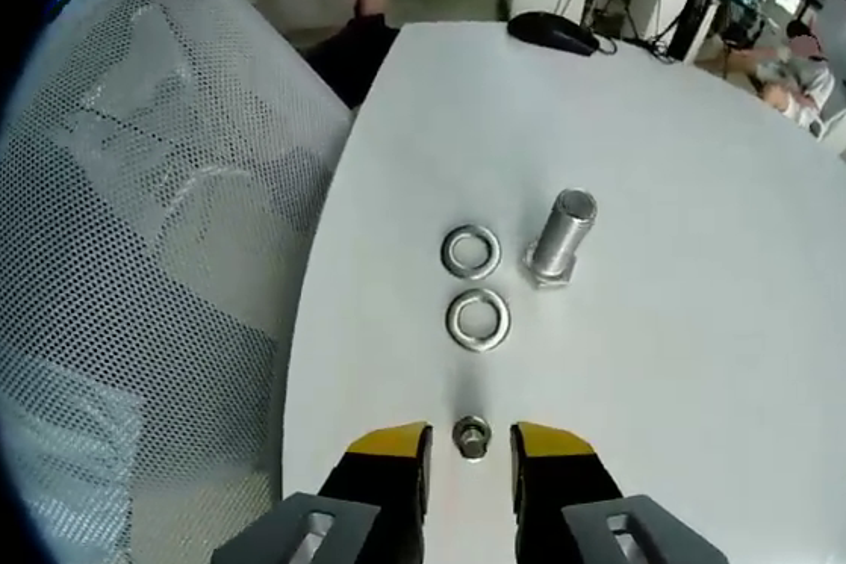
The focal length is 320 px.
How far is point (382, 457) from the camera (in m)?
0.08
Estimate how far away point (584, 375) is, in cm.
16.5
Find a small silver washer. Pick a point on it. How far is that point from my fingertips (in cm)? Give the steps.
Where the fingertips would meet: at (483, 413), depth ≈ 12.8 cm
Small silver washer: at (469, 230), depth ≈ 19.7 cm
Forward = object depth - fingertip depth = 19.7 - 12.8 = 6.9 cm
Right of the fingertips ≈ -0.3 cm
Down from the fingertips ≈ -8.8 cm
Total distance = √(forward² + right² + down²) = √(6.9² + (-0.3)² + (-8.8)²) = 11.2 cm
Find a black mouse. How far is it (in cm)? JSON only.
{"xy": [536, 26], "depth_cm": 27.5}
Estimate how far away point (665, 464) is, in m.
0.14
